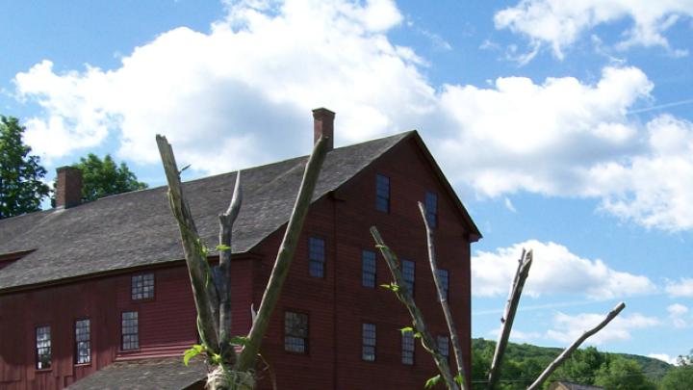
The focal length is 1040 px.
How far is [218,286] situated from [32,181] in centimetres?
5668

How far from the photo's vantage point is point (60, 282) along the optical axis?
1336 inches

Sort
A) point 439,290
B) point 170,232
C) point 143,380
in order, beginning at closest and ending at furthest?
point 439,290 → point 143,380 → point 170,232

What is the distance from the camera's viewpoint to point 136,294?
32.0 meters

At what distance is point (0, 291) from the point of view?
35531mm

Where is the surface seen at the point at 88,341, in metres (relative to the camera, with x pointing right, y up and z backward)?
(-8.23, -4.66, -33.22)

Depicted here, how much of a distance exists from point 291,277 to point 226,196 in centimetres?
684

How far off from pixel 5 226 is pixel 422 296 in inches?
792

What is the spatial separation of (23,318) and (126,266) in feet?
19.0

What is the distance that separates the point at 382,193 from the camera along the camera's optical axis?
35469mm

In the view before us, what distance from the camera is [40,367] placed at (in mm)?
34438

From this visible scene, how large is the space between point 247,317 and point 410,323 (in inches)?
303

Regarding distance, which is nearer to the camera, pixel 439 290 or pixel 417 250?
pixel 439 290

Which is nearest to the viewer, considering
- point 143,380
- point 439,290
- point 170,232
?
point 439,290

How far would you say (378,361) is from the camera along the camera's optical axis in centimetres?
3378

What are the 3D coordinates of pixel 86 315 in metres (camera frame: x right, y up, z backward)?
(-8.32, -3.84, -33.31)

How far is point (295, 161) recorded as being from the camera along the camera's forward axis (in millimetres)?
37344

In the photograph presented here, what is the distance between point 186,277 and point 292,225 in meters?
24.1

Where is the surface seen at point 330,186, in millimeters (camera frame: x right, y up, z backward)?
(-504, 275, -33125)

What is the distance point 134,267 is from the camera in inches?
1243

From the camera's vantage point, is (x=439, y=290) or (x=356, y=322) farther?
(x=356, y=322)

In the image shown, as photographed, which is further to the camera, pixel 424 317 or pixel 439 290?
pixel 424 317

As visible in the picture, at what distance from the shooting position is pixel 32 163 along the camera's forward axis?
2422 inches
